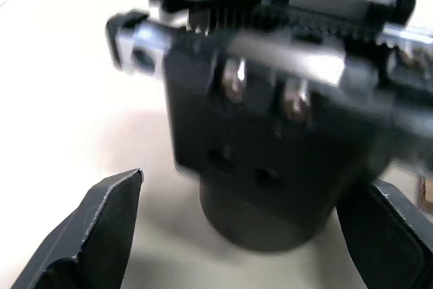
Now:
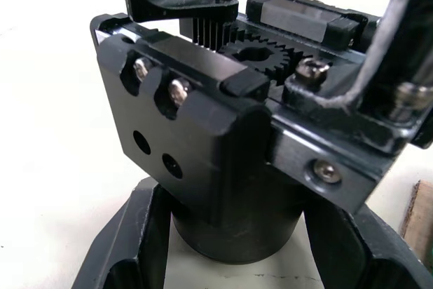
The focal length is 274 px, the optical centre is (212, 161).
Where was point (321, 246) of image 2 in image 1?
on the gripper
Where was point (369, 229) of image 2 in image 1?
on the gripper
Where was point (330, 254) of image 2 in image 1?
on the gripper
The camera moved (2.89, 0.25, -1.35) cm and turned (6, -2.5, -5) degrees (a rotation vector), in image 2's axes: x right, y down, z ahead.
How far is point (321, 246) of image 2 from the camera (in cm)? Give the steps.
Match in image 1: it moves with the camera, so can't triangulate
Depth by eye: about 7.8 cm
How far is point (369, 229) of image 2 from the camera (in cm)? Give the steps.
Match in image 1: it moves with the camera, so can't triangulate
Depth by eye: about 6.3 cm
